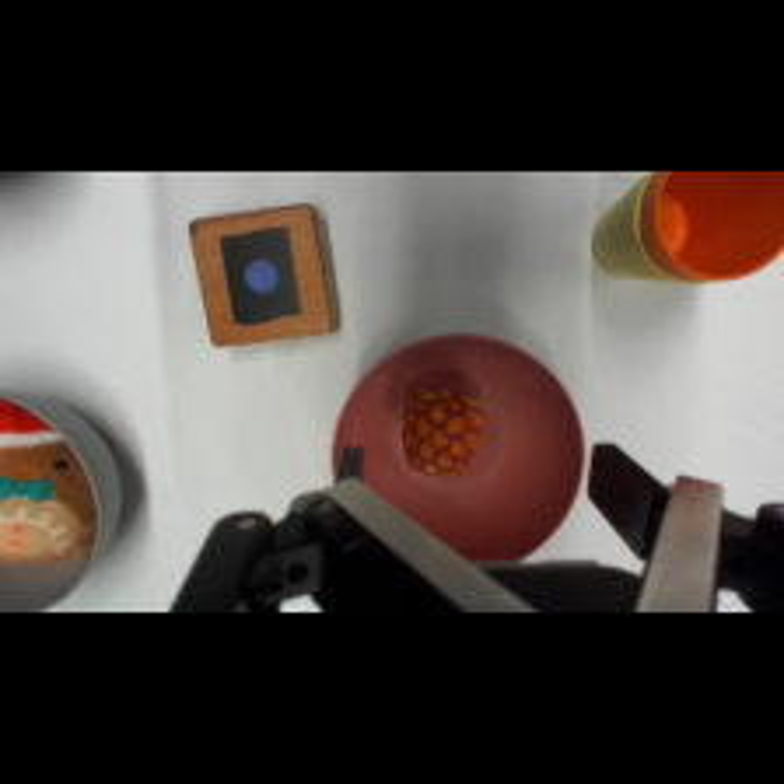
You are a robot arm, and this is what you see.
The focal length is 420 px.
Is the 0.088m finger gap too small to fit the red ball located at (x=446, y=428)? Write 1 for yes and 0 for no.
0
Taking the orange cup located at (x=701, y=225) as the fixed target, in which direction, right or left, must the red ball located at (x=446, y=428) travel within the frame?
right
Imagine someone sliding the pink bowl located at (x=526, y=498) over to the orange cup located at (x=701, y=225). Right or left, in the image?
right
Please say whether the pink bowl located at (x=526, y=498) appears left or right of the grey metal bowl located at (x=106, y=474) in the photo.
right
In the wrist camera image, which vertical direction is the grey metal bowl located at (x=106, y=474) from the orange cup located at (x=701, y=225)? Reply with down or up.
down
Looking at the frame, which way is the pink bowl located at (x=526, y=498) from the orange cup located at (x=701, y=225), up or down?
down
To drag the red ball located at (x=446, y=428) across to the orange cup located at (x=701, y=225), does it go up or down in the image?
up
